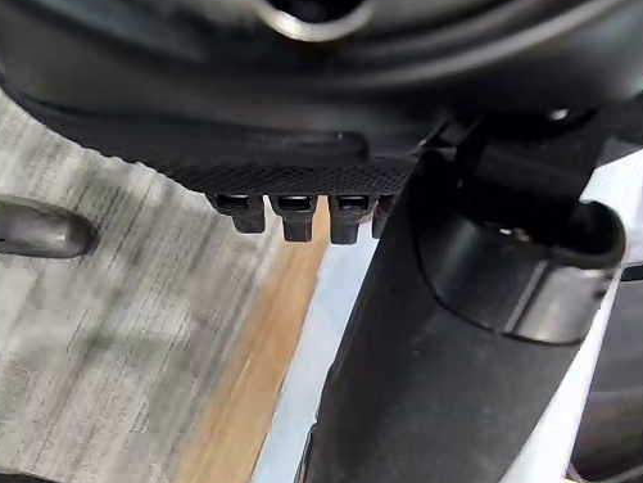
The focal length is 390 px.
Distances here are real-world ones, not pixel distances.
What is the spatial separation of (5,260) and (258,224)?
1.507 ft

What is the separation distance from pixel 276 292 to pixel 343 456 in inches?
19.34

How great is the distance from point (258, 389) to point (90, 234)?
284 millimetres

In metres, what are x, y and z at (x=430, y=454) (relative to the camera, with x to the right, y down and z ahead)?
(0.018, 0.035, 0.063)

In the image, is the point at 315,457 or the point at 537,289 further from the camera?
the point at 315,457

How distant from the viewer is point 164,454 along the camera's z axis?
0.530 m

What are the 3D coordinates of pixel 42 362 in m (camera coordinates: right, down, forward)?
(-0.343, 0.150, 0.483)

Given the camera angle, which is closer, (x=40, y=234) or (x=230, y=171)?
(x=230, y=171)

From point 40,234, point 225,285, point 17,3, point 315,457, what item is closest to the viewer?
point 17,3

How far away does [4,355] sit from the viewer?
470 mm

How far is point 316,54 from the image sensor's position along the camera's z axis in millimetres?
48

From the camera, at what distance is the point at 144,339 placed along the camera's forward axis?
520 millimetres

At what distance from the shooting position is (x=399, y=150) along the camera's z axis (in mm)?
62

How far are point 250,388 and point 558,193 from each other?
0.513m

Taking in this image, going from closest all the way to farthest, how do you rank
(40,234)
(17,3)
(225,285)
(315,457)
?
(17,3), (315,457), (40,234), (225,285)

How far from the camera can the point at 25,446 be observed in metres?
0.475

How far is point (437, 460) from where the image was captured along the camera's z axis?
0.063m

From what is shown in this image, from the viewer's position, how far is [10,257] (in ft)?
1.542

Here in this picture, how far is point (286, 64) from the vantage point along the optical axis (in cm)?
4.8

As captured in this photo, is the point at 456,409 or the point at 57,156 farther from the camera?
the point at 57,156

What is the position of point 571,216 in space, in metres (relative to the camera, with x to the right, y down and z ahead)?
(0.037, -0.004, 0.057)

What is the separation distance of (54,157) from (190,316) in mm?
253

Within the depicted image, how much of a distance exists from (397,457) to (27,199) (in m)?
0.548
